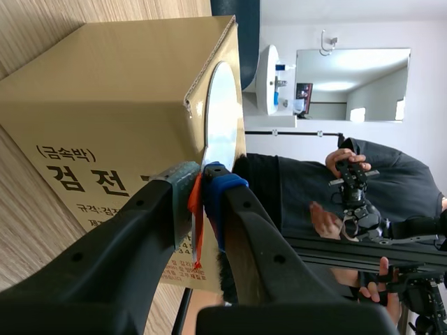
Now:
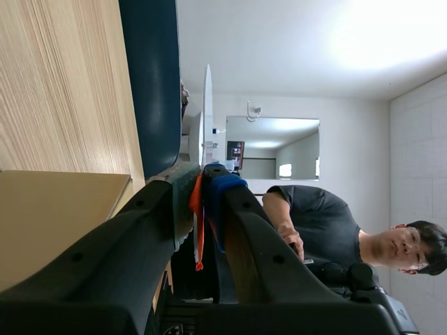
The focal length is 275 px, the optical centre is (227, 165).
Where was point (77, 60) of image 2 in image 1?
out of view
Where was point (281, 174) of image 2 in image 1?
[352, 119]
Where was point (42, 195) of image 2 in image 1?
[131, 36]
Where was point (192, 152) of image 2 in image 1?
[259, 91]
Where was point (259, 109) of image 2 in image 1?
[335, 39]
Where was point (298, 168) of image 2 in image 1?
[374, 112]
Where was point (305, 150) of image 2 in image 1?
[386, 90]
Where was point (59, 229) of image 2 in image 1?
[156, 60]
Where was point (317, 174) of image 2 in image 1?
[399, 117]
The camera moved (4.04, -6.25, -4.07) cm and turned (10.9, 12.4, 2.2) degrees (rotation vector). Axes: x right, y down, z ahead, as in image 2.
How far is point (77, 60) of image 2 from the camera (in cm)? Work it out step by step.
In image 1: out of view, so can't triangulate
Depth by eye ≈ 31.4 cm
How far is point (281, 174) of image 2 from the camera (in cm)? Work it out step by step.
In image 1: (352, 119)
Lens distortion: small
Corrected for the turn = (352, 119) rotated by (-10.9, -12.4, -2.2) degrees = (284, 170)
Shift in y = 170 - 174 = -4 px, too small to triangulate
Depth by eye ≈ 291.7 cm
